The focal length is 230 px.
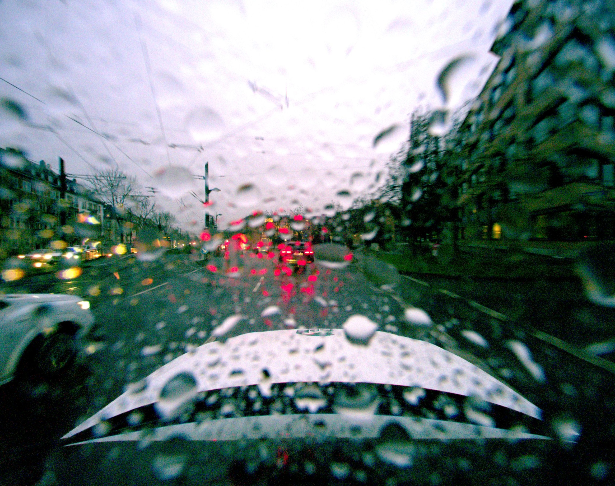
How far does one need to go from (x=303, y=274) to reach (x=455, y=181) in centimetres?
1003

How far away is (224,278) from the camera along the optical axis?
19.2m

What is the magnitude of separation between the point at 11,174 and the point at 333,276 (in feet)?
204

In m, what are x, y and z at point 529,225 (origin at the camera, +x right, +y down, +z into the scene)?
(17.52, -1.32, 18.54)

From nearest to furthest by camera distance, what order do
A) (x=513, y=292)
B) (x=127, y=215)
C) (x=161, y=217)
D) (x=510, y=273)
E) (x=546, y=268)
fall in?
(x=513, y=292), (x=510, y=273), (x=546, y=268), (x=127, y=215), (x=161, y=217)

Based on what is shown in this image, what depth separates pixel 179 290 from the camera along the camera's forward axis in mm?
17769

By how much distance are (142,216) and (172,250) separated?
28.4m

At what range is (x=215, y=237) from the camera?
62.6 feet

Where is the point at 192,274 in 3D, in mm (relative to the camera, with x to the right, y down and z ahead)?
(-9483, 2620, 18324)

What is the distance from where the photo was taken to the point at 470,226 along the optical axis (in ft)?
108

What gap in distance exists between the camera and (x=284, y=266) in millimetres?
11444

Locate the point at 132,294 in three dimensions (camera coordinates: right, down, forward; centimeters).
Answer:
(-551, 159, 705)

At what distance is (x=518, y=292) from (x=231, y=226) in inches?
726

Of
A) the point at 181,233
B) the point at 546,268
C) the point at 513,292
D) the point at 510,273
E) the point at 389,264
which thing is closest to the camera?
the point at 513,292

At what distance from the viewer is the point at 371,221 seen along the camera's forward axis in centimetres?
3402

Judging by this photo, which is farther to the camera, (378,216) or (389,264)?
(378,216)

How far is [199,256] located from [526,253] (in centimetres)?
2492

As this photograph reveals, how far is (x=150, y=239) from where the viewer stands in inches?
1633

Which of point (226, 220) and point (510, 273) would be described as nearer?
point (510, 273)

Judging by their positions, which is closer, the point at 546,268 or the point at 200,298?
the point at 546,268

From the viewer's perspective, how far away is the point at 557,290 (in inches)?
251

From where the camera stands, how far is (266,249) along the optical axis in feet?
106

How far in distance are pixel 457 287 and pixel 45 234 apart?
19.4m
